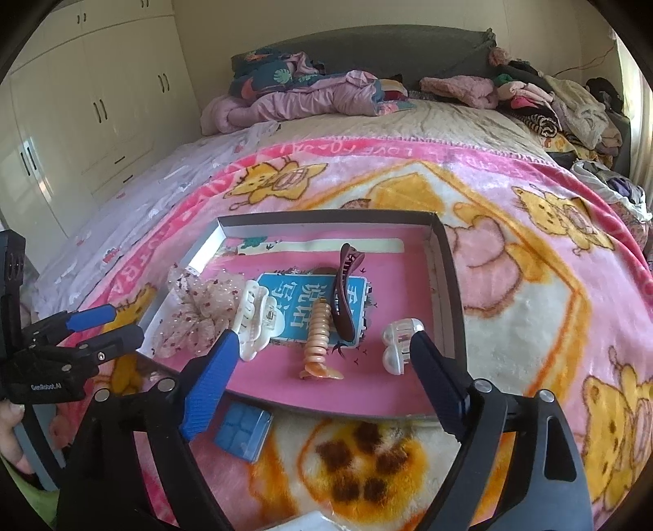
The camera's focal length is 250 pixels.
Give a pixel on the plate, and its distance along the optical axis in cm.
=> I can't see the plate here.
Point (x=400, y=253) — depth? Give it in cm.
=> 28.2 centimeters, roughly.
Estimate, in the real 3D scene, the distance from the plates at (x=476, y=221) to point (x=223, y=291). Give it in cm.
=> I don't see the plates anywhere in the frame.
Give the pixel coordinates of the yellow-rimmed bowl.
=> I don't see a yellow-rimmed bowl.
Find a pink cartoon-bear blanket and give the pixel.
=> (x=530, y=310)
